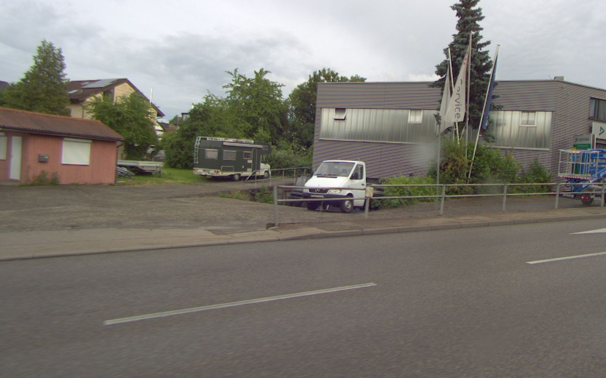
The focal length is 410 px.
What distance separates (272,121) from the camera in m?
57.6

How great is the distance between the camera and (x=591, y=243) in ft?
25.6

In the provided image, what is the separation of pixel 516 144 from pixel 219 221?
22099 mm

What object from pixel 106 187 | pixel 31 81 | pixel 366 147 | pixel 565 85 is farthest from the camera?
pixel 31 81

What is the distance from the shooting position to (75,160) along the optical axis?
21025 mm

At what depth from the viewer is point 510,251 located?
22.6 feet

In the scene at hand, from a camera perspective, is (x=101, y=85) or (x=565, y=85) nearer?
(x=565, y=85)

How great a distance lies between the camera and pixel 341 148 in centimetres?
3140

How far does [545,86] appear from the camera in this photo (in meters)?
24.7

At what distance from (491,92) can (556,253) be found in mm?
17780

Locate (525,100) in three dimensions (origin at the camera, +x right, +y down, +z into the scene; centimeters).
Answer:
(1460, -558, 2519)

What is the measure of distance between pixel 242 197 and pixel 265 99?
32.7 m

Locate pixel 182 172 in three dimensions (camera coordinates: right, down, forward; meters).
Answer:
(-8.66, -1.15, 30.17)

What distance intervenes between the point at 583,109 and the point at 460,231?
23.1 metres

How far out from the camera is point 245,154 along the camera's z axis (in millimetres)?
30487

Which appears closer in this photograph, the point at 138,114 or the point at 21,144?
the point at 21,144

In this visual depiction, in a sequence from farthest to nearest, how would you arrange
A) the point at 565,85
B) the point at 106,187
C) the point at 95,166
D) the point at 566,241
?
the point at 565,85 → the point at 95,166 → the point at 106,187 → the point at 566,241

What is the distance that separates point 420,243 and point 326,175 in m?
8.41

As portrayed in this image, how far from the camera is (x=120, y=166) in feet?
86.4

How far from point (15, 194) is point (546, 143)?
90.5 ft

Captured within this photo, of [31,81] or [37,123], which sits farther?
[31,81]

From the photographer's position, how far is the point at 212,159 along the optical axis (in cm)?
2805

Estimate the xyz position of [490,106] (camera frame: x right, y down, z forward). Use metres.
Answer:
(10.94, -4.65, 22.70)
